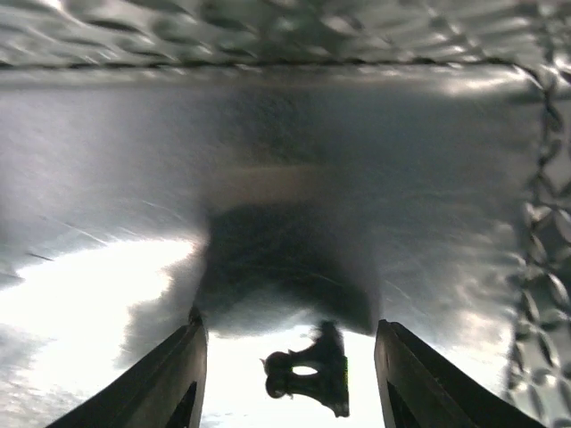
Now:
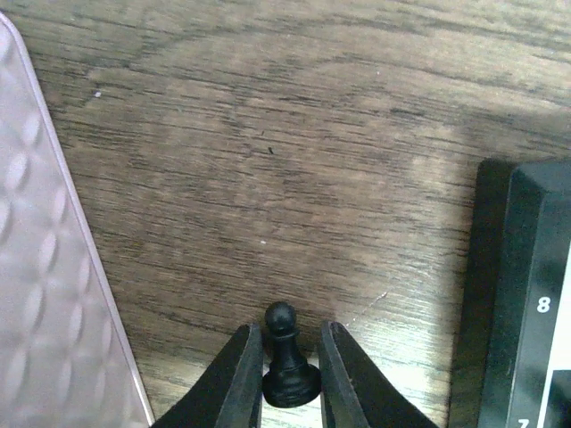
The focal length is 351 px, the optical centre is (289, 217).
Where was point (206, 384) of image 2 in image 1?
on the gripper
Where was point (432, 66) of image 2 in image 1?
out of view
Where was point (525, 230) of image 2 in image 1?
out of view
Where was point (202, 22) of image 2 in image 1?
out of view
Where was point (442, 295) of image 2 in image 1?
out of view
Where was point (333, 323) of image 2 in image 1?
on the gripper
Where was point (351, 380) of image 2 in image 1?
on the gripper
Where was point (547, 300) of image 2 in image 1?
out of view
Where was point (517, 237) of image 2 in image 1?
out of view
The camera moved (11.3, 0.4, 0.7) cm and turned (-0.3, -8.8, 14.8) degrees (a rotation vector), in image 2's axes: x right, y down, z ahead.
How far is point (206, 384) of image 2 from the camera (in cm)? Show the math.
Same point in image 1: it moves with the camera, so can't triangulate
Estimated depth ≈ 6.2 cm
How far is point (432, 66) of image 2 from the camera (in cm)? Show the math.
Same point in image 1: out of view, so can't triangulate
Estimated depth ≈ 8.1 cm
